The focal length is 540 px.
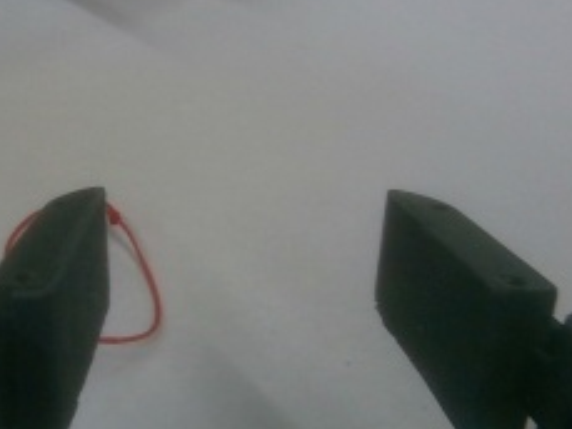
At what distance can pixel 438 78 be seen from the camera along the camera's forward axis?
0.267 m

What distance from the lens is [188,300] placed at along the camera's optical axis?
0.169 metres

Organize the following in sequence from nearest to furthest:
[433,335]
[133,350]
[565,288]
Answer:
[433,335]
[133,350]
[565,288]

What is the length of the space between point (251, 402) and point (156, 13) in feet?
0.756

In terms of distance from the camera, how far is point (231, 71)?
26.1 centimetres

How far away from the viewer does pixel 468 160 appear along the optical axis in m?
0.227

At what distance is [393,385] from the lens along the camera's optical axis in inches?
6.22

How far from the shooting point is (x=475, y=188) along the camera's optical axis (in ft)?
0.711

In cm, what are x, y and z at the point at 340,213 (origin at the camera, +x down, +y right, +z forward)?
(-0.1, 1.9, 20.2)

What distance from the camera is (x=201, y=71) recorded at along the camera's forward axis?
25.9cm

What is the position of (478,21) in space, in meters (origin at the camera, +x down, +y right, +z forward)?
(-0.106, 0.103, 0.310)

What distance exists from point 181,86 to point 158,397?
0.152 meters

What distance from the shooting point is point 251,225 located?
19.3 centimetres

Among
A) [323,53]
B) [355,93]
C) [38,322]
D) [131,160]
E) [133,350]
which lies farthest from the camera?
[323,53]

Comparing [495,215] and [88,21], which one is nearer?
[495,215]

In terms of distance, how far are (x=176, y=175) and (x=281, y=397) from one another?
3.74 inches

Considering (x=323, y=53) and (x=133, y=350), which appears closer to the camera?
(x=133, y=350)

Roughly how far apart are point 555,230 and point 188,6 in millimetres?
219

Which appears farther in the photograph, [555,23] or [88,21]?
[555,23]

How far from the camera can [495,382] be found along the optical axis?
0.251ft

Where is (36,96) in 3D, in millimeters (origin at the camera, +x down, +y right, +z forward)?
(-55, -116, 235)

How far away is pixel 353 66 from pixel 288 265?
0.129 metres

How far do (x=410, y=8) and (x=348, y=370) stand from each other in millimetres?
230
